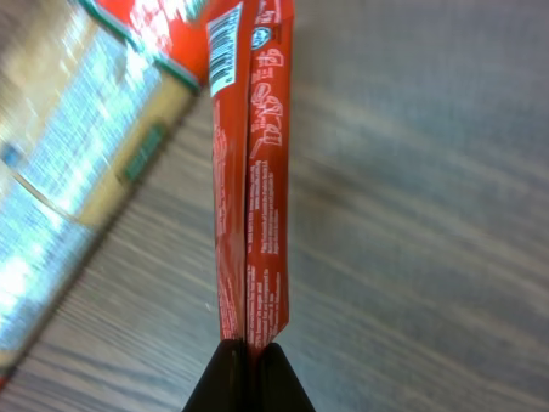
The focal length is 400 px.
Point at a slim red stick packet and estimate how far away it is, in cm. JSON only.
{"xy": [249, 26], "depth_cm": 9.8}
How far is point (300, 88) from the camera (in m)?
0.178
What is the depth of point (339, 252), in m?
0.179
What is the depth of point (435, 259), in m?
0.170
